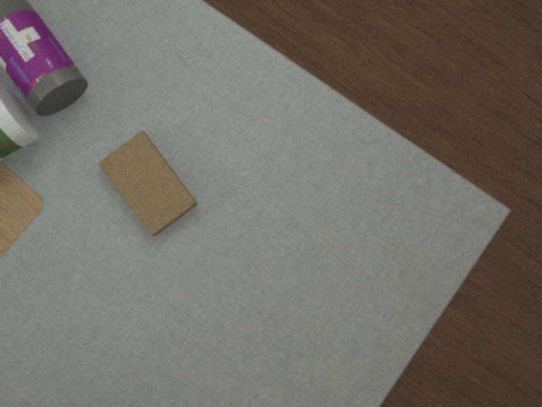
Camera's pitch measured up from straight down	3°
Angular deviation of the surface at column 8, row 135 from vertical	40°
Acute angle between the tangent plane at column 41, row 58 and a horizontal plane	21°
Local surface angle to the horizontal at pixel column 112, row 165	0°
